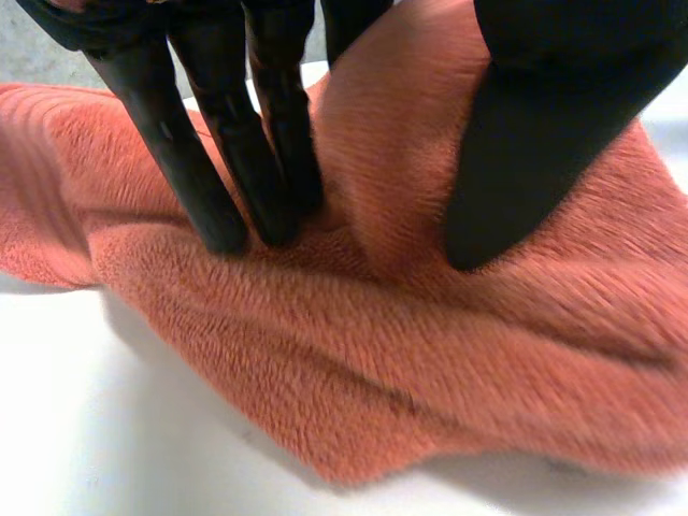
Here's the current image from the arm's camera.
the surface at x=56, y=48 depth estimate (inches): 22.1
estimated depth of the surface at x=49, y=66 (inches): 22.0
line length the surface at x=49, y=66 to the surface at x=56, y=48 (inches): 1.0
